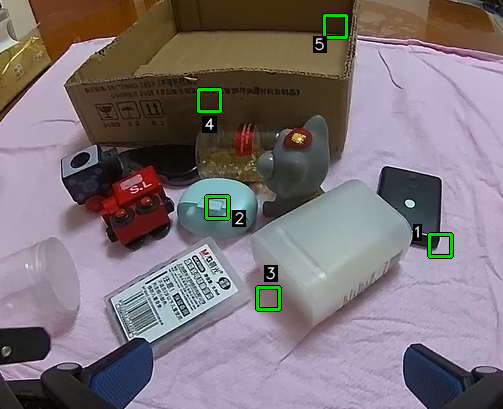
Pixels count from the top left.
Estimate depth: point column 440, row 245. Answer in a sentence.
The camera is 254 mm from point column 440, row 245.

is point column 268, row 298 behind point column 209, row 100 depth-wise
no

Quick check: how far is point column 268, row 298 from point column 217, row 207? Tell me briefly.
Just about 73 mm.

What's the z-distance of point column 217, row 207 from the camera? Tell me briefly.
Roughly 271 mm.

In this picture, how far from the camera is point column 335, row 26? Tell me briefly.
Roughly 461 mm from the viewpoint.

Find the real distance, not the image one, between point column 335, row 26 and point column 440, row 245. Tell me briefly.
335 mm or so.

